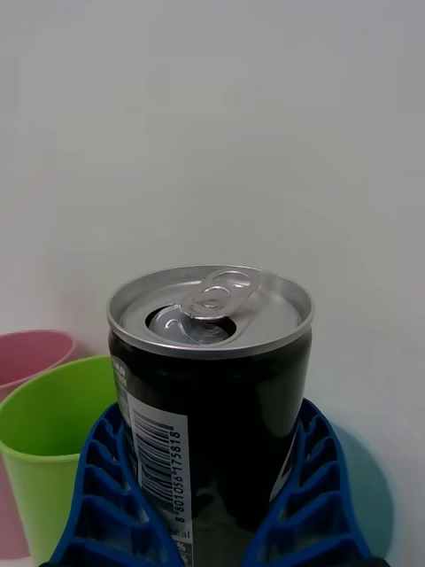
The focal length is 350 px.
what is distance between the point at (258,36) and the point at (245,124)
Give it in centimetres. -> 6.2 cm.
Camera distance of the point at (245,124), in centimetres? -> 28.1 cm.
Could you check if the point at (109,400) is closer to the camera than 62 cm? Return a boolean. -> True
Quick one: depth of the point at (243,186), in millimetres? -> 295 mm.
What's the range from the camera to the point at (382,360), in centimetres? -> 27.0 cm.
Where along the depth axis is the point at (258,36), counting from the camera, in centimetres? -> 26.0 cm.
